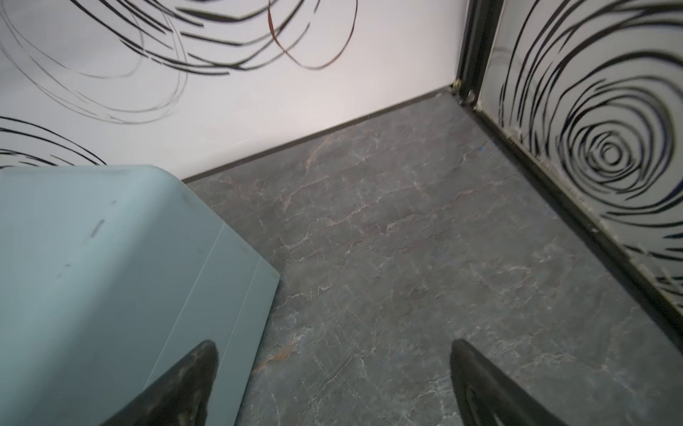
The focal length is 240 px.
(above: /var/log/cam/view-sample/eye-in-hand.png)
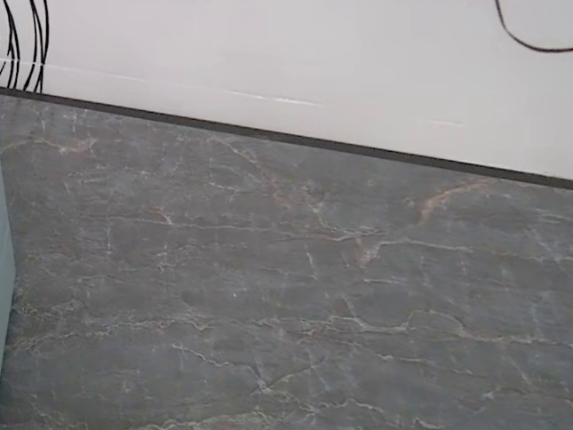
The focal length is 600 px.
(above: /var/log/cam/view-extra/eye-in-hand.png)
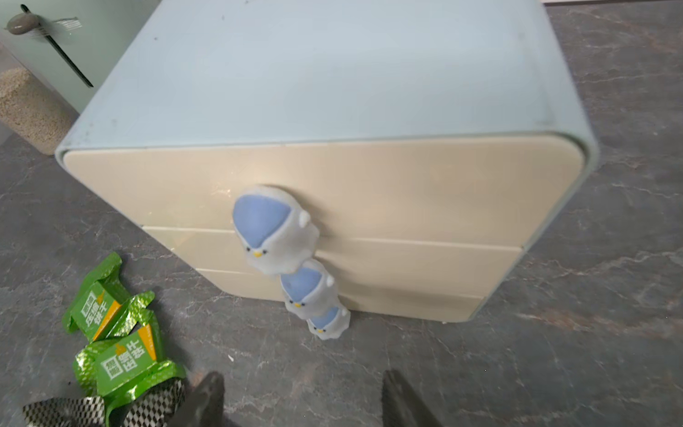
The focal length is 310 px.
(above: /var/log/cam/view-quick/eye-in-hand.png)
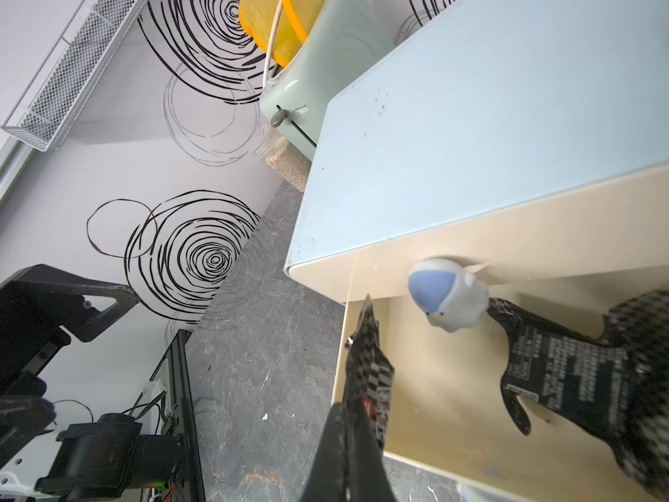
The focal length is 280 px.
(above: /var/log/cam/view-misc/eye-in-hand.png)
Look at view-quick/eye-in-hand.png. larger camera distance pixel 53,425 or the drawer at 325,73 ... pixel 53,425
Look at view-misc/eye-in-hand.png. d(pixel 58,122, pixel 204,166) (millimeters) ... 231
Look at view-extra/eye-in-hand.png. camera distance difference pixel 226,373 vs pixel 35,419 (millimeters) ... 54
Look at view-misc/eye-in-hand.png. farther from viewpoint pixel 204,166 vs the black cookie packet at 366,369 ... pixel 204,166
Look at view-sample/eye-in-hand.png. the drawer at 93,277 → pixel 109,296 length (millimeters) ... 10
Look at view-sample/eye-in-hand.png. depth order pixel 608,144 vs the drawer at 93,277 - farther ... pixel 608,144
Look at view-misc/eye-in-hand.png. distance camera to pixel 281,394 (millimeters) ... 363
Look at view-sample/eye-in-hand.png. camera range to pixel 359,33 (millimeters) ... 344
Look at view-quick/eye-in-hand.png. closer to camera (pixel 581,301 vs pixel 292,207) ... pixel 292,207
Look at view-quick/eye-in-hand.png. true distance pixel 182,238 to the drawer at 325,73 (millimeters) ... 107
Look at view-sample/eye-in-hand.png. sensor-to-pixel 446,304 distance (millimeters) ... 210
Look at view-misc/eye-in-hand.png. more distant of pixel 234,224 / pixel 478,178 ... pixel 234,224
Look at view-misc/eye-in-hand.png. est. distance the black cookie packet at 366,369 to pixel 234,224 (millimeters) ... 671
